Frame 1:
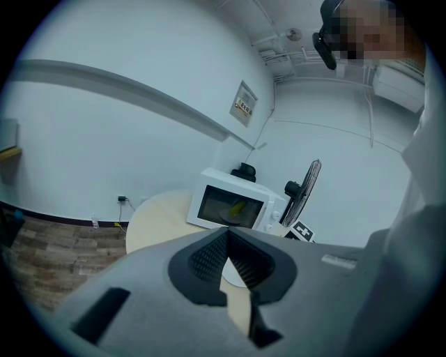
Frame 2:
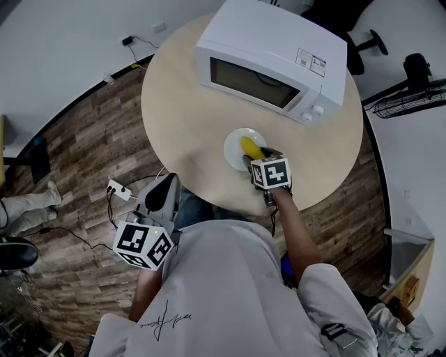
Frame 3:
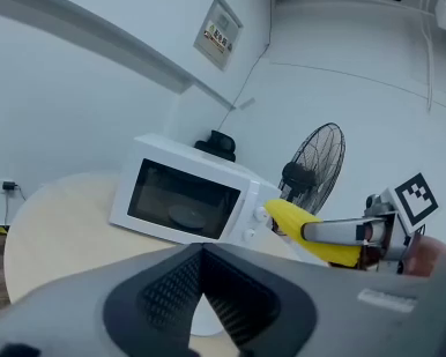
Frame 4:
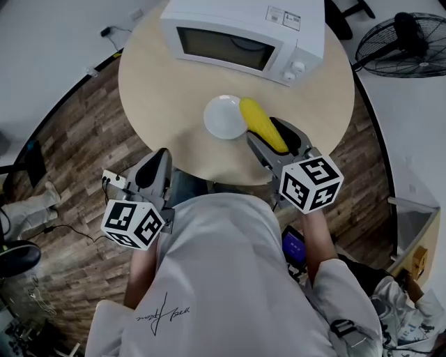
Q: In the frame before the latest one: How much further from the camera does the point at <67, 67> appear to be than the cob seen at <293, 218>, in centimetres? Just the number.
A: 38.4
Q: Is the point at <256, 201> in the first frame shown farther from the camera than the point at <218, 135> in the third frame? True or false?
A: False
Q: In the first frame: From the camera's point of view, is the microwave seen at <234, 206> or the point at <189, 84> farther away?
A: point at <189, 84>
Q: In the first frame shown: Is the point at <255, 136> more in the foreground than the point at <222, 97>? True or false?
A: False
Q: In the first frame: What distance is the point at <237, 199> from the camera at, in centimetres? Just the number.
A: 44.6
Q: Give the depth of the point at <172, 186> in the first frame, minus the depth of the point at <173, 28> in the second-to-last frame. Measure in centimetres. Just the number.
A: 31.7
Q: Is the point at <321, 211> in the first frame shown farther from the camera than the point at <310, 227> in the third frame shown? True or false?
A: True
